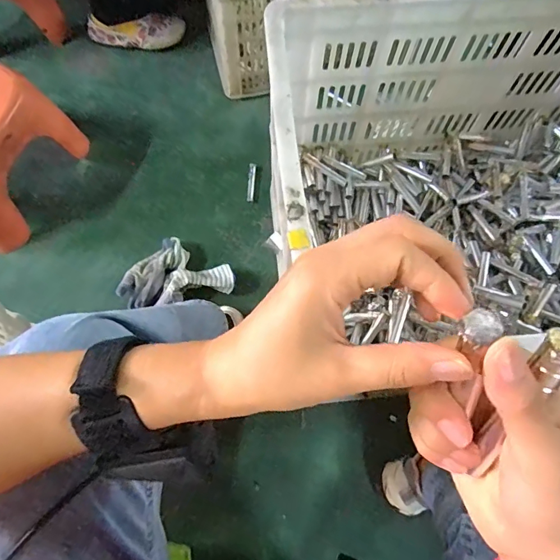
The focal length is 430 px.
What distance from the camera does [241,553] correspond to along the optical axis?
0.67 m

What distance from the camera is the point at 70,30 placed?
1004 millimetres

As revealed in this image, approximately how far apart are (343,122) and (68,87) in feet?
2.19

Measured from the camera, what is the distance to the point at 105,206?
0.90 meters

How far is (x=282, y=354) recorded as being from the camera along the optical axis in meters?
0.19

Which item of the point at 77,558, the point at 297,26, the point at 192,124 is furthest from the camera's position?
the point at 192,124

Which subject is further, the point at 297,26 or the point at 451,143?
the point at 451,143

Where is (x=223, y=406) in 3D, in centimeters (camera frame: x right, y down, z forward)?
(-2.8, 6.1, 20.9)

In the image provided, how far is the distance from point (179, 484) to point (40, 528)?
452mm

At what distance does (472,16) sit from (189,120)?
607 mm

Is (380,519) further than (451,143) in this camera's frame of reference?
No

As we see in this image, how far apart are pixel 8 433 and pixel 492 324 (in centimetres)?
25.0

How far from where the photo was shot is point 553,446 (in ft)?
0.56

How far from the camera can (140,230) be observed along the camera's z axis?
2.879ft

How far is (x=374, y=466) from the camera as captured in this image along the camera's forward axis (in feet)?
2.32

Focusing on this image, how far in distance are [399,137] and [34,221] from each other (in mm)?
731

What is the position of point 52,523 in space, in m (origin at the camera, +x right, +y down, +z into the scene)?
(-0.150, 0.161, 0.283)

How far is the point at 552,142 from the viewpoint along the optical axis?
31.13 inches

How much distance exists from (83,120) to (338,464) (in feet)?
2.91

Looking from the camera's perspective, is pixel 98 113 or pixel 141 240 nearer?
pixel 141 240

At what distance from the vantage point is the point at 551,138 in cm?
78.8

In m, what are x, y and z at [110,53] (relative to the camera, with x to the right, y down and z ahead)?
(-0.400, -0.535, 1.005)

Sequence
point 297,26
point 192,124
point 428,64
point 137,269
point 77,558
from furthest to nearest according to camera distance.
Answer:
point 192,124 > point 137,269 > point 428,64 > point 297,26 > point 77,558
